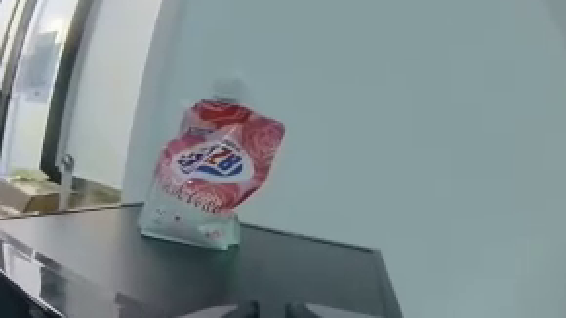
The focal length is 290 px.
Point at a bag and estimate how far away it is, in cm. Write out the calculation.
Location: (219, 159)
Opposite edges: (161, 157), (250, 192)
Apparent span = √((250 - 161)² + (192 - 157)²) = 96 px
Physical span ≈ 17.8 cm
Distance from the camera = focal length × physical span / apparent span = 290 × 17.8 / 96 = 53.8 cm
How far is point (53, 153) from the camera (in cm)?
175.6
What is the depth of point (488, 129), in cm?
81.8
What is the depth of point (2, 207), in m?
1.199
